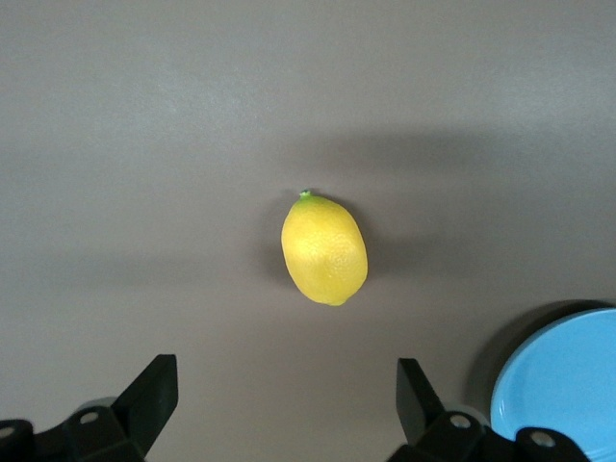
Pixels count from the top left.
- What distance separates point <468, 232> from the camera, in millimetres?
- roughly 326 millimeters
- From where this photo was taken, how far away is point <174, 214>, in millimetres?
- roughly 323 millimeters
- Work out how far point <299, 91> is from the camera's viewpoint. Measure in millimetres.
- roughly 296 millimeters
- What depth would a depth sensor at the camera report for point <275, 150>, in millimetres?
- roughly 308 millimeters
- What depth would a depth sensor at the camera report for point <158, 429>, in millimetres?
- roughly 133 millimeters
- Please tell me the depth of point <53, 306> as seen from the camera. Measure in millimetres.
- roughly 347 millimeters
